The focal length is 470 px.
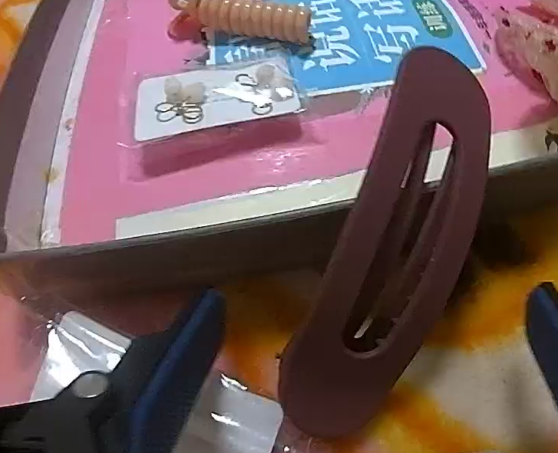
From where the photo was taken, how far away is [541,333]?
96mm

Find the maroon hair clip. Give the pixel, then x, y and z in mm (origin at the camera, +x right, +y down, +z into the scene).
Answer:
(397, 237), at (28, 3, 109)

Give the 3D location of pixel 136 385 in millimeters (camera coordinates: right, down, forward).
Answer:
(-28, 30, 83)

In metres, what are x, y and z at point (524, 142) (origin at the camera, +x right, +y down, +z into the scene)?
(0.096, -0.032, 0.167)

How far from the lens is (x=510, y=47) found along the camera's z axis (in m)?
0.191

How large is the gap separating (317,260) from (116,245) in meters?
0.063

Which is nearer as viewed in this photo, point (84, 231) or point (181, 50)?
point (84, 231)

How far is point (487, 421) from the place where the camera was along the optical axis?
123mm

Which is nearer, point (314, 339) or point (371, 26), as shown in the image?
point (314, 339)

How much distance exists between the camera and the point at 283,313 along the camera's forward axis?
0.149m

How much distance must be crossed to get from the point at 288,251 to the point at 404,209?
0.135ft

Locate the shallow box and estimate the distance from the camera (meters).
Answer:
(236, 256), 0.134 meters

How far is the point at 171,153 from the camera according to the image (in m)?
0.183

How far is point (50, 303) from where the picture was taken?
146mm

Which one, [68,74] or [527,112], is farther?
[68,74]

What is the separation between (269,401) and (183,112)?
110 mm

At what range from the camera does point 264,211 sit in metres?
0.165

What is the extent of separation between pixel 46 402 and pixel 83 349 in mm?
49

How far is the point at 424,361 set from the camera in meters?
0.135
